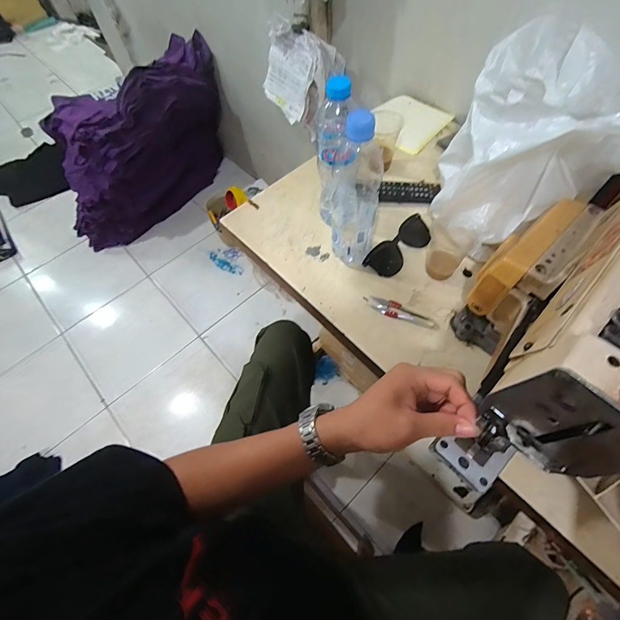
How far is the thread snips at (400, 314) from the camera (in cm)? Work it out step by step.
Endpoints: (365, 301), (435, 321)
Actual size ≈ 11.3 cm
Size in pixels = sqrt((435 - 365)^2 + (321 - 301)^2) = 73 px
Focal length ≈ 340 px
Depth = focal length * actual size / size in pixels = 340 * 11.3 / 73 = 52.6 cm
